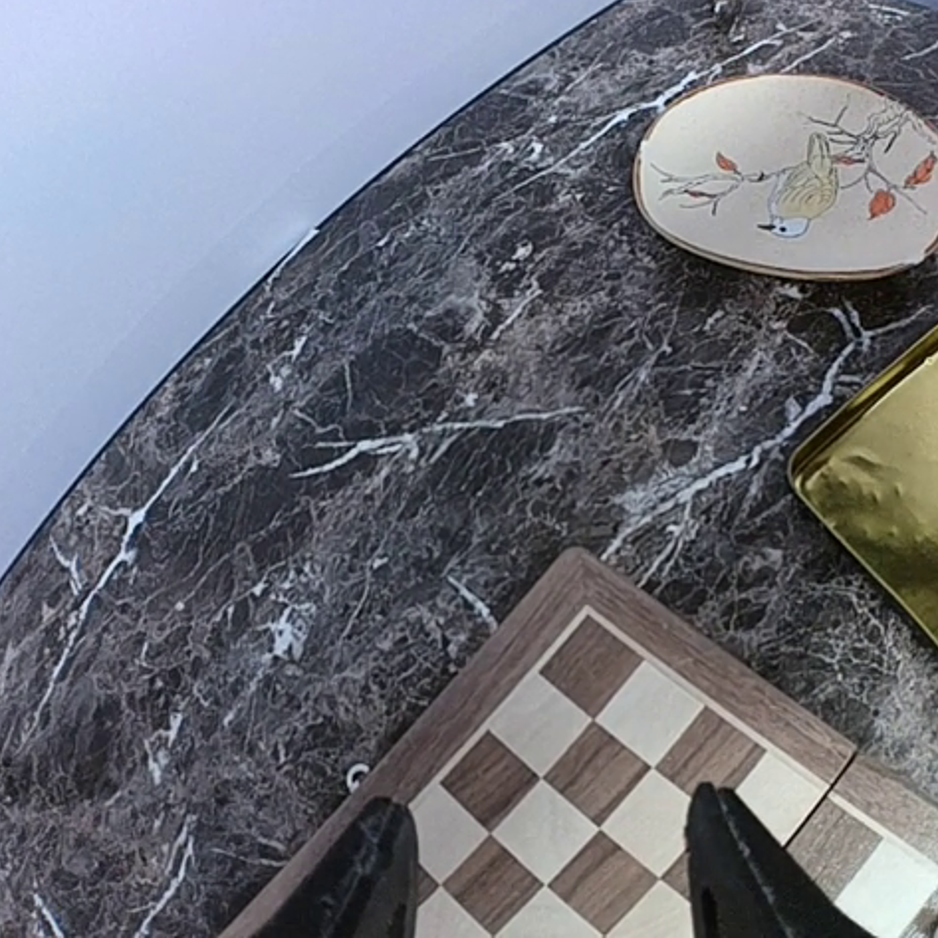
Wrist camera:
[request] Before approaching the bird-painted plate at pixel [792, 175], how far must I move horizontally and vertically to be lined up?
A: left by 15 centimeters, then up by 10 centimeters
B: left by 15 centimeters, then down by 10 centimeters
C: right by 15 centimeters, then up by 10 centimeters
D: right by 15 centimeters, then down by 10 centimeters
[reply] C
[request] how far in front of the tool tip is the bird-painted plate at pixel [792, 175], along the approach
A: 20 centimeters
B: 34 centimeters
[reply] B
